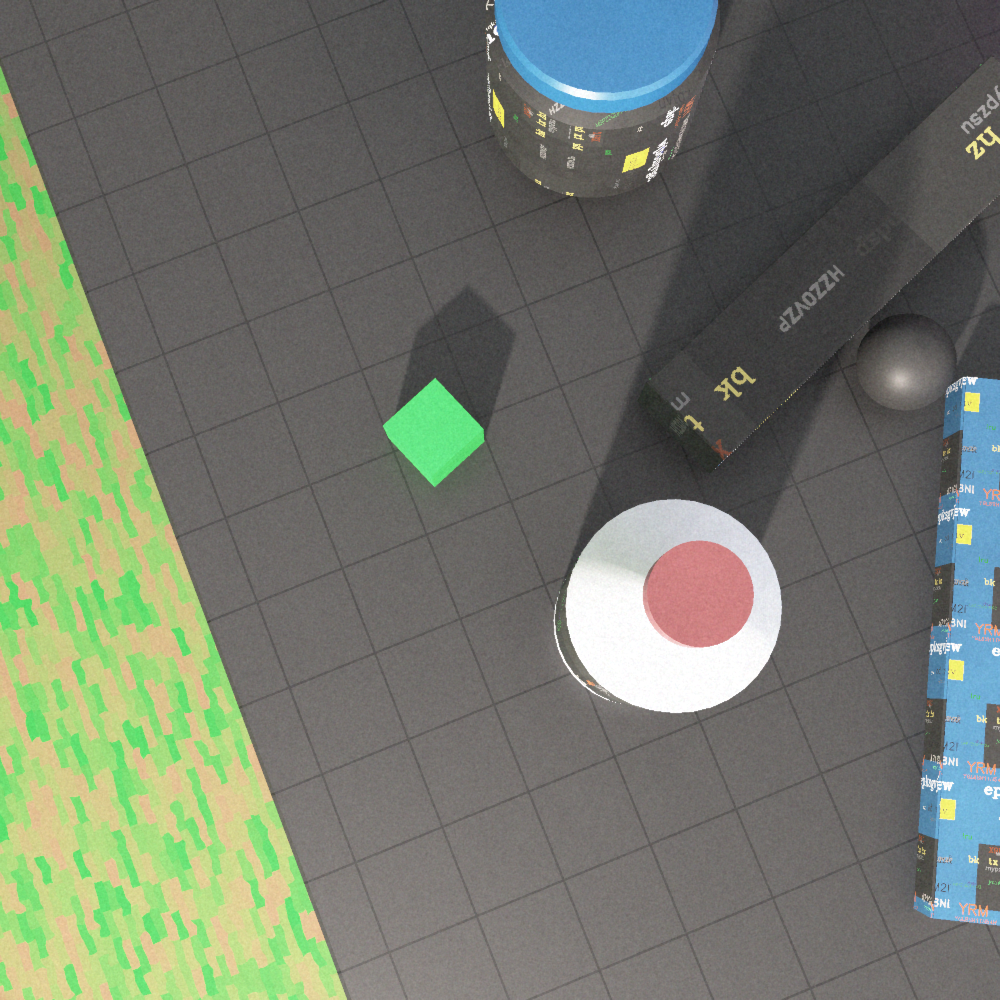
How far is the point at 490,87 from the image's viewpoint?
553 mm

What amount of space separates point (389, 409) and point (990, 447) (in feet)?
0.81

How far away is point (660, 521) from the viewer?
0.43m

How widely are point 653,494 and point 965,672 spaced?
14.4 cm

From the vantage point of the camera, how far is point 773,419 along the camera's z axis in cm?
57.9

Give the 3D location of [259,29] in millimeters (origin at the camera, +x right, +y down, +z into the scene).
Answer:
(-106, -208, 603)

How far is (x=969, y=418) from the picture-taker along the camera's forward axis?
21.89 inches

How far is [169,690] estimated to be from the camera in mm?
1436

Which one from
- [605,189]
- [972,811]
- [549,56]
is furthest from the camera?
[605,189]

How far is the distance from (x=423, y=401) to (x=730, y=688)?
0.616 feet

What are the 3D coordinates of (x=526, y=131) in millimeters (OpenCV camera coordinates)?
(11, -146, 542)

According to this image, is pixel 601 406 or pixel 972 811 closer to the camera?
pixel 972 811

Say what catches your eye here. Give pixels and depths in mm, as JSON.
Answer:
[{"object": "box", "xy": [833, 276], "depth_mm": 548}, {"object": "ball", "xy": [906, 361], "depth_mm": 543}]

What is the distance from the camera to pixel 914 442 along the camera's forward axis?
0.58 meters

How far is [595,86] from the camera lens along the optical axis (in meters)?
0.49

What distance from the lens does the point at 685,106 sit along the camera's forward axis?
20.73 inches

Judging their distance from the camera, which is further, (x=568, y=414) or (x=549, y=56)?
(x=568, y=414)

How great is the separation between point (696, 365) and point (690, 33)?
12.6 centimetres
